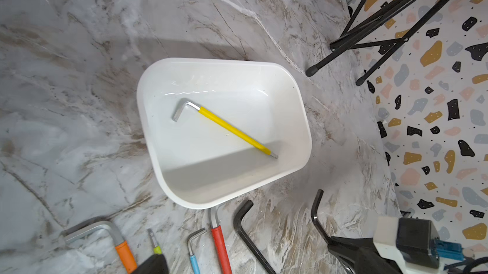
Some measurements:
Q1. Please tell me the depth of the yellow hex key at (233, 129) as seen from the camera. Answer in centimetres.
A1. ~31.2 cm

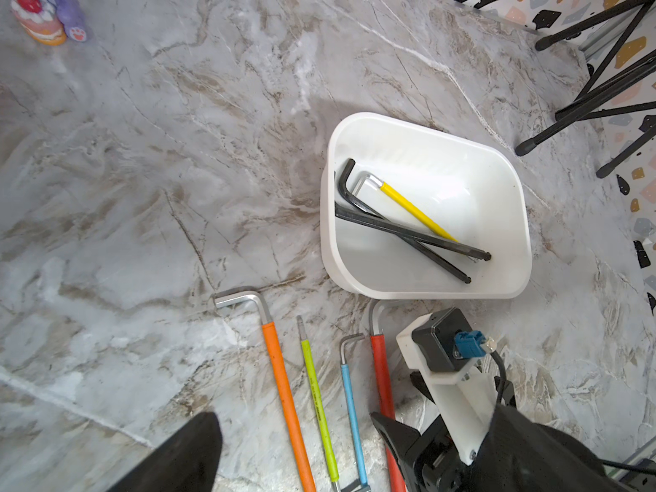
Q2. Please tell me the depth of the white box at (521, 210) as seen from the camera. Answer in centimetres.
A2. ~32.5 cm

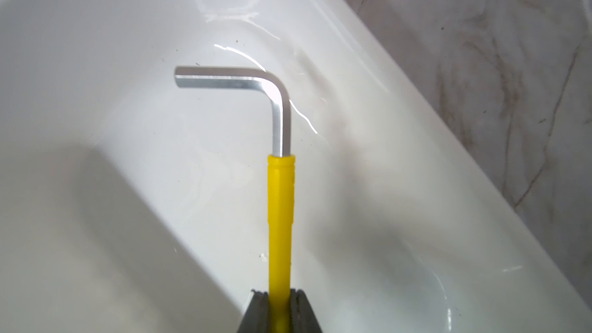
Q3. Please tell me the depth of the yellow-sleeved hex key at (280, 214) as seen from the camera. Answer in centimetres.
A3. ~7.7 cm

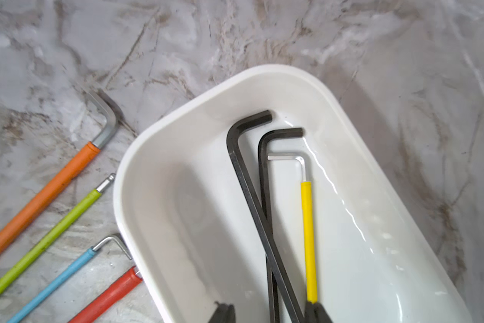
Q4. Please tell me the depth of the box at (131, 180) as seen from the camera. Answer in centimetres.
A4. ~17.3 cm

